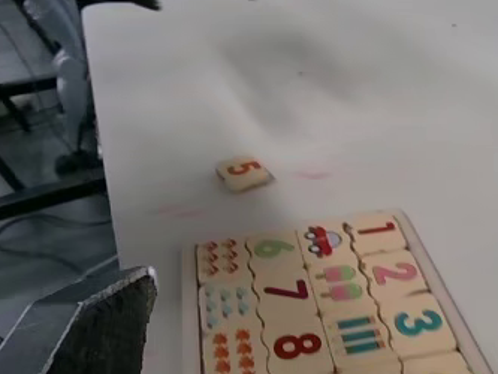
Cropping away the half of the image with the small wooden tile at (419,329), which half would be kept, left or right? left
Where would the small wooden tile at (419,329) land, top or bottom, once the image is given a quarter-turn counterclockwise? top
